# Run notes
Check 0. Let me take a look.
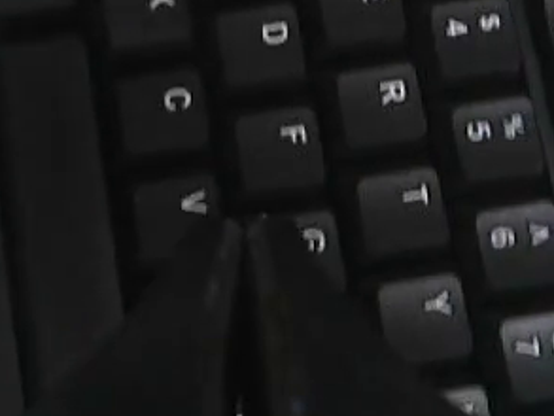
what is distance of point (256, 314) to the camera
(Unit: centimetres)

9.5 cm

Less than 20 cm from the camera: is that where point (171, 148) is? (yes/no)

yes

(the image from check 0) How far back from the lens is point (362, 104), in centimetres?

16.1 cm

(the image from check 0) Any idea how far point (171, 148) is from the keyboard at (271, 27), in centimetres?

2.7 cm

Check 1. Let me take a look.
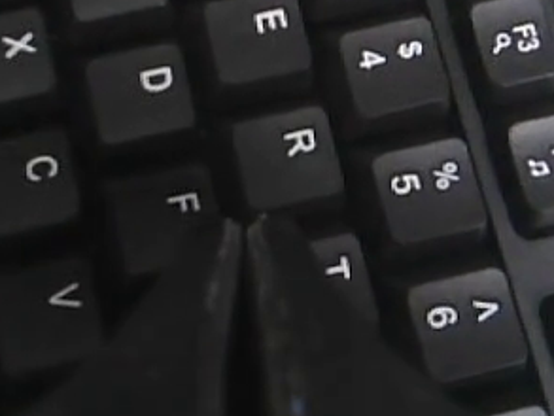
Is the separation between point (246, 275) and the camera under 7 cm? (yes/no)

no

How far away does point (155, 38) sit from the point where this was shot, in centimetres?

13.8 cm

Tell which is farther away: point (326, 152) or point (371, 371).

point (326, 152)

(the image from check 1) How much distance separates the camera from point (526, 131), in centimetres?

13.7 cm

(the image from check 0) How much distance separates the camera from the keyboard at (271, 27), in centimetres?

16.0 cm

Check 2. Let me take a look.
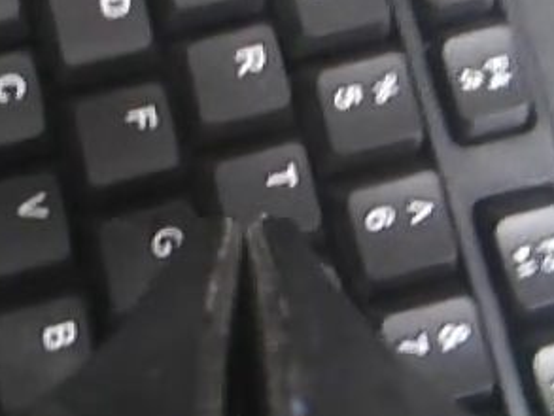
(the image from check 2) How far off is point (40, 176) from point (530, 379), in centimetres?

7.8 cm

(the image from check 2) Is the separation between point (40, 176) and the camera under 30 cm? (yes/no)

yes

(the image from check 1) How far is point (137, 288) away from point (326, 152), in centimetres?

3.3 cm

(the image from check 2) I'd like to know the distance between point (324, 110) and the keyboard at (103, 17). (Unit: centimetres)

3.7 cm

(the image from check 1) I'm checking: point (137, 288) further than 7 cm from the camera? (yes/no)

yes

